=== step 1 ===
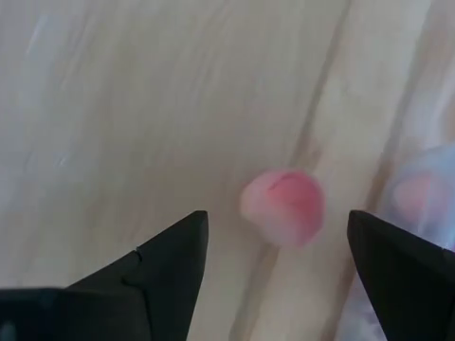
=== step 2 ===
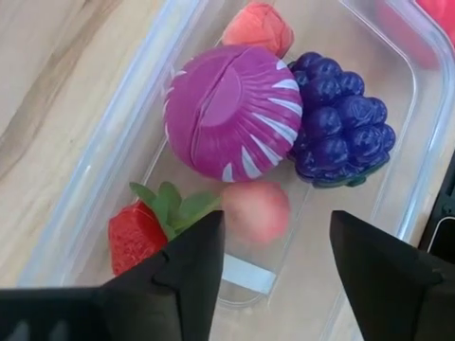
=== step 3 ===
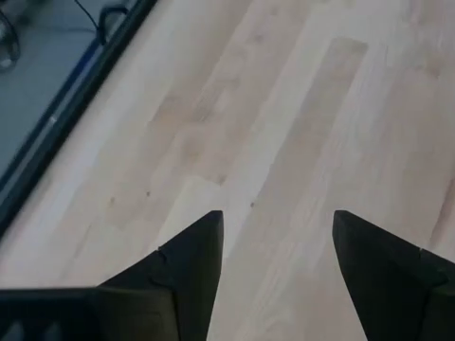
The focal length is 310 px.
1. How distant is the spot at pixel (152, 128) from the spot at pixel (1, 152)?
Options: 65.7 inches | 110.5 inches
65.7 inches
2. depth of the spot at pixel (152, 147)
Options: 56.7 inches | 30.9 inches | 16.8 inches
16.8 inches
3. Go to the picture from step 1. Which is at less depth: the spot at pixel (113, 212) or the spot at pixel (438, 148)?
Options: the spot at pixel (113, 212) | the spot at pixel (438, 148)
the spot at pixel (113, 212)
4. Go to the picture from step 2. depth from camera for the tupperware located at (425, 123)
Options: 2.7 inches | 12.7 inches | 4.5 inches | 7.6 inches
7.6 inches
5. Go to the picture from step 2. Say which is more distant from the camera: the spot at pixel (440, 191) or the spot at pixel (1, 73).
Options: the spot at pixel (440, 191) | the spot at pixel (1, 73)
the spot at pixel (440, 191)
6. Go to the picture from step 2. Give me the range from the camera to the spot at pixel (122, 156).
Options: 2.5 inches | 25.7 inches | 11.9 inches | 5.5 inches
5.5 inches
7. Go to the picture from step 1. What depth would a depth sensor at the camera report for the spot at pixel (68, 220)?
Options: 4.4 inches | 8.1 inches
4.4 inches
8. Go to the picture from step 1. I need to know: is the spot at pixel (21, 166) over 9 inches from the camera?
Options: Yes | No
No
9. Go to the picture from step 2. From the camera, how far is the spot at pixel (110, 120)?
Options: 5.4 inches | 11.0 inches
5.4 inches
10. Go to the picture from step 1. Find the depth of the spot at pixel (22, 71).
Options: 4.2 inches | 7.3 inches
4.2 inches
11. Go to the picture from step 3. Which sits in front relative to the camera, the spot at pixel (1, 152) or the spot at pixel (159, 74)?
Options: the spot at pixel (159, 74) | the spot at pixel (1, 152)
the spot at pixel (159, 74)
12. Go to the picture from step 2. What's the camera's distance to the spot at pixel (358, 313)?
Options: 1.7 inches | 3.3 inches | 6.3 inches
3.3 inches
